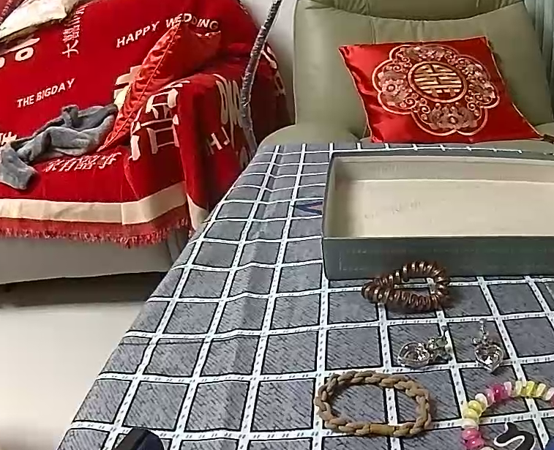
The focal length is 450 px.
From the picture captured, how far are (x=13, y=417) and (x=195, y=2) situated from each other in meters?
1.443

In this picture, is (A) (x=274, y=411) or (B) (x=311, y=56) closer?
(A) (x=274, y=411)

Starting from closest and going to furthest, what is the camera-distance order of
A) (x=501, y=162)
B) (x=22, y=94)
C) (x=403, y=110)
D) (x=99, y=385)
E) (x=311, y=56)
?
(x=99, y=385) < (x=501, y=162) < (x=403, y=110) < (x=311, y=56) < (x=22, y=94)

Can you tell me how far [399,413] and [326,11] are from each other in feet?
4.125

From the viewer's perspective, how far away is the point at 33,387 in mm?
1055

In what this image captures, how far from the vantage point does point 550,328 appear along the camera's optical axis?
0.825ft

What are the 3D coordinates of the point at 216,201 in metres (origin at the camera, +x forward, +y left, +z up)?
(1.040, 0.139, 0.056)

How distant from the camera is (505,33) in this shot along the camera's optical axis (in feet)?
3.806

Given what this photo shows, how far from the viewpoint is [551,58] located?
1278mm

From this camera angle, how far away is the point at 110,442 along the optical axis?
8.64 inches

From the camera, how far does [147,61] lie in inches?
45.36

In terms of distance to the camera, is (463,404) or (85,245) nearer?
(463,404)

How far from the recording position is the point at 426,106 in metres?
0.985

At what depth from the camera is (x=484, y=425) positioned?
0.195 meters

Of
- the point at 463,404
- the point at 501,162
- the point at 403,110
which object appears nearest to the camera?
the point at 463,404

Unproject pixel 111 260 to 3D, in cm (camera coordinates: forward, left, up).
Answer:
(119.2, 46.0, -8.2)

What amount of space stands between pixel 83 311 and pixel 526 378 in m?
1.368

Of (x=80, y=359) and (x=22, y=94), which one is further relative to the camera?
(x=22, y=94)

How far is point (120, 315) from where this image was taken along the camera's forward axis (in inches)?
50.46

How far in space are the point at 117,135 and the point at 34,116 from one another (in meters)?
0.748

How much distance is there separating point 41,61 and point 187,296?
172.5 centimetres

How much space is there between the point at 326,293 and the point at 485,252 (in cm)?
12.1

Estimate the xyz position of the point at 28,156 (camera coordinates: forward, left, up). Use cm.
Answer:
(121.2, 75.4, 23.3)
